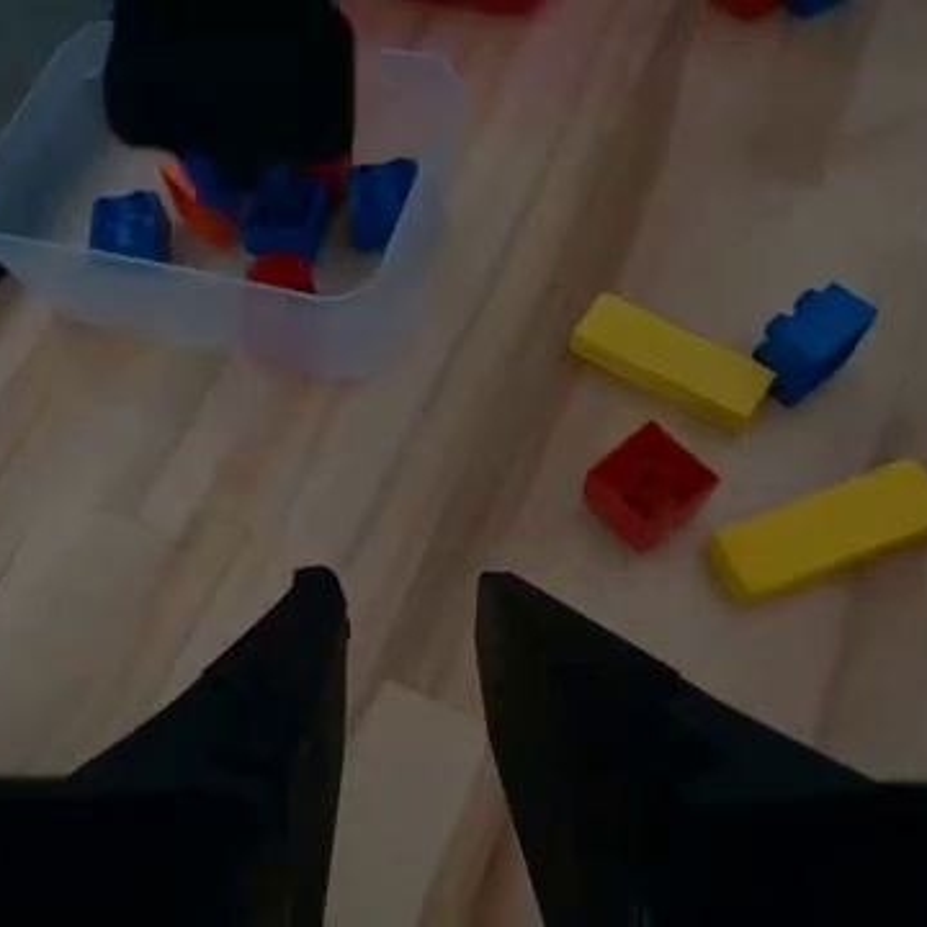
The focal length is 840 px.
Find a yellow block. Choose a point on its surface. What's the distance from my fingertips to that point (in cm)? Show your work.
Where the fingertips would meet: at (422, 616), depth ~ 11.0 cm
Yellow block: at (881, 511), depth ~ 27.7 cm
Forward = object depth - fingertip depth = 27.7 - 11.0 = 16.7 cm
Right of the fingertips ~ 16.9 cm
Down from the fingertips ~ -0.6 cm
Total distance = sqrt(forward**2 + right**2 + down**2) = sqrt(16.7**2 + 16.9**2 + (-0.6)**2) = 23.8 cm
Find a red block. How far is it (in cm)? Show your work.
Position in the image: (652, 485)
Edge pixels: (608, 525), (684, 449)
Span in pixels = sqrt((684 - 608)**2 + (525 - 449)**2) = 107 px
True span ~ 3.7 cm
Depth = focal length * true span / span in pixels = 840 * 3.7 / 107 = 29.0 cm
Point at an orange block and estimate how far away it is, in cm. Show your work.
Position in the image: (212, 227)
Edge pixels: (162, 174), (230, 245)
Span in pixels = sqrt((230 - 162)**2 + (245 - 174)**2) = 98 px
True span ~ 4.3 cm
Depth = focal length * true span / span in pixels = 840 * 4.3 / 98 = 36.9 cm
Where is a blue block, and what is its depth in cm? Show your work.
Position in the image: (812, 338)
Edge pixels: (775, 375), (853, 297)
Span in pixels = sqrt((853 - 775)**2 + (375 - 297)**2) = 110 px
True span ~ 3.7 cm
Depth = focal length * true span / span in pixels = 840 * 3.7 / 110 = 28.3 cm
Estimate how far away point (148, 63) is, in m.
0.19
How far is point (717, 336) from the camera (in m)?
0.33
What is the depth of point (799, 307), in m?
0.30
